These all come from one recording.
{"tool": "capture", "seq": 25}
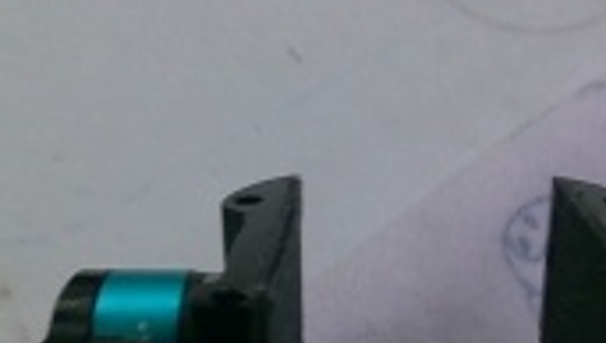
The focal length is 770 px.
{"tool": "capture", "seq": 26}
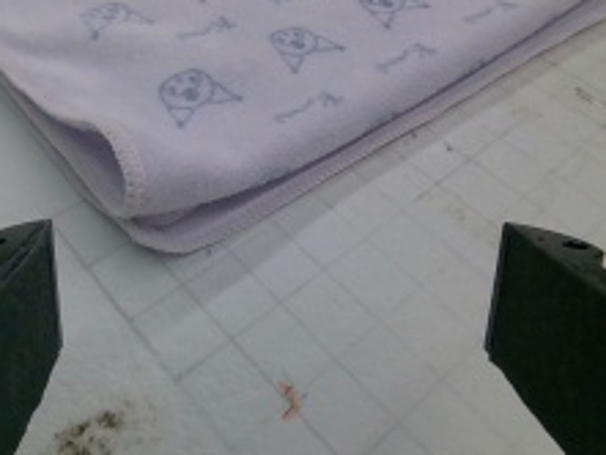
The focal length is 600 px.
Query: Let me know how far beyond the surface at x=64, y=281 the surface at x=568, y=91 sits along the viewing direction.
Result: Roughly 90 millimeters
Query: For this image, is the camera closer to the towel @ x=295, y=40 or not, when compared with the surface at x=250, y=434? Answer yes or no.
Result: No
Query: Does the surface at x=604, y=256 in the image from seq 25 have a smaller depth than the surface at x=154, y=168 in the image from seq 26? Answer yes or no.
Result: Yes
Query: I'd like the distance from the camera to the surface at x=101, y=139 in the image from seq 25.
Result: Roughly 172 millimeters
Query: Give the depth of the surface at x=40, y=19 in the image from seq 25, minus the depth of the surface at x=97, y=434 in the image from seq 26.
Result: 45 millimeters
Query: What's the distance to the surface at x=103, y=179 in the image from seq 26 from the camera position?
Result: Roughly 183 millimeters
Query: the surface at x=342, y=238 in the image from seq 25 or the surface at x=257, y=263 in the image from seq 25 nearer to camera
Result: The surface at x=257, y=263 in the image from seq 25
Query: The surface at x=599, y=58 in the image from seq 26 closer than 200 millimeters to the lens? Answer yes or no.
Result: No
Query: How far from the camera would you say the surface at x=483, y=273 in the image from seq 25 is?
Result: Roughly 143 millimeters
